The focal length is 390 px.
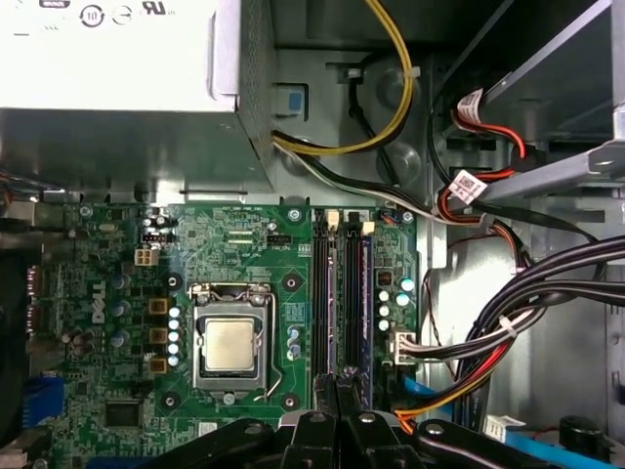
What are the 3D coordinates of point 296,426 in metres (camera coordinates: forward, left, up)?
(0.102, 0.004, -0.050)

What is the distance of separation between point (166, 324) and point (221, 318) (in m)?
0.04

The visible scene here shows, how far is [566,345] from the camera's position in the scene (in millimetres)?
270

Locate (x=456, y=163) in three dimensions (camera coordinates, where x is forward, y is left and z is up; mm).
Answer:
(259, -97, 51)

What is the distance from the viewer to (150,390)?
24.2cm

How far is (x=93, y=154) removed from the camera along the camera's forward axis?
158 mm

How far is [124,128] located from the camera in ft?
0.41

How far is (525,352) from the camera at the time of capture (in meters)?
0.27

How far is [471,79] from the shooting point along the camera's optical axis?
194 millimetres

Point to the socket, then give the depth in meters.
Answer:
(232, 344), 0.240 meters

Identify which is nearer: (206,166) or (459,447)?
(459,447)

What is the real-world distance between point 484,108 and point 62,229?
0.26 metres

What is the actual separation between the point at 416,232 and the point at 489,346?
85 millimetres

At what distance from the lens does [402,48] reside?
0.18 meters

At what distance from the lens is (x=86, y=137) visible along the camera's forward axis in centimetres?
13.3

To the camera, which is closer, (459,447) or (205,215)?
(459,447)

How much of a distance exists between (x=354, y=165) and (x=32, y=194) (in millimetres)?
201

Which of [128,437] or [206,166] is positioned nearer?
[206,166]
